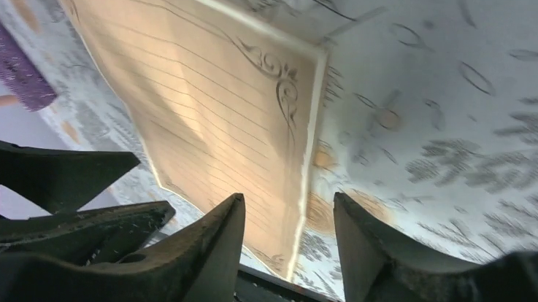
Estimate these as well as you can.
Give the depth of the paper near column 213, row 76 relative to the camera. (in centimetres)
Approximately 17cm.
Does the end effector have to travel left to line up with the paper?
Yes.
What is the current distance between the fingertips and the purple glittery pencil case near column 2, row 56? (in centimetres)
I'd put it at 41cm.
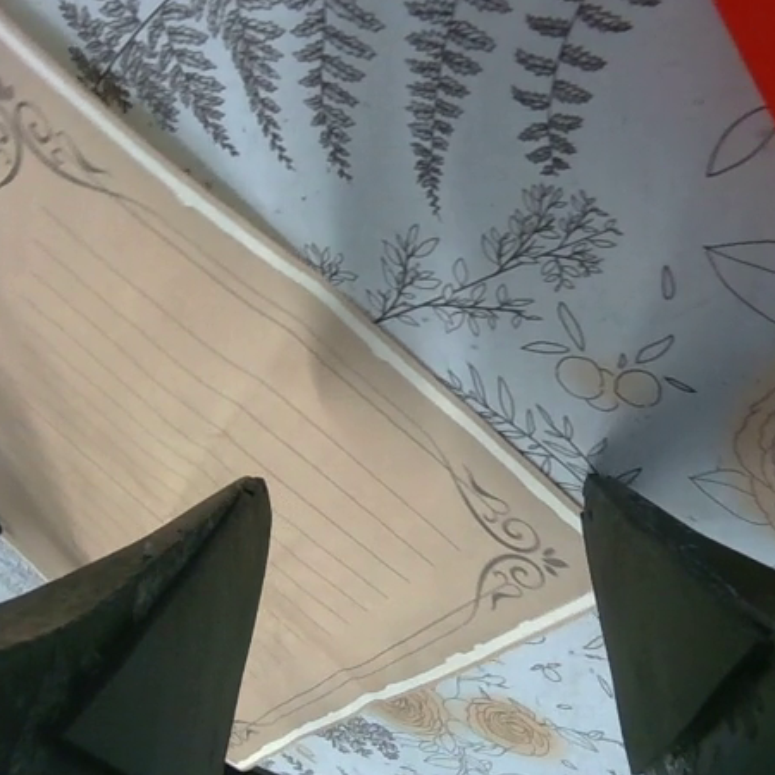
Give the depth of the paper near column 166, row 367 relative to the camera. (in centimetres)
Approximately 19cm.
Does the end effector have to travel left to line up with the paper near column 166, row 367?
Yes.
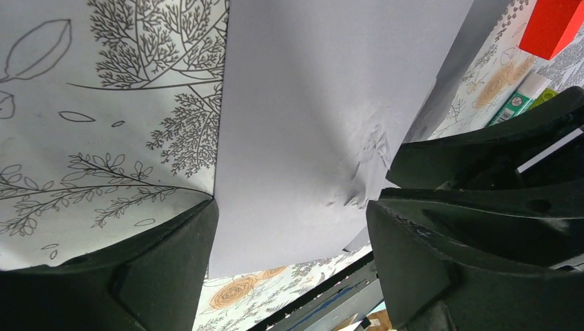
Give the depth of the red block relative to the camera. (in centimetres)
Approximately 20cm.
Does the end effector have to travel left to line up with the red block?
No.
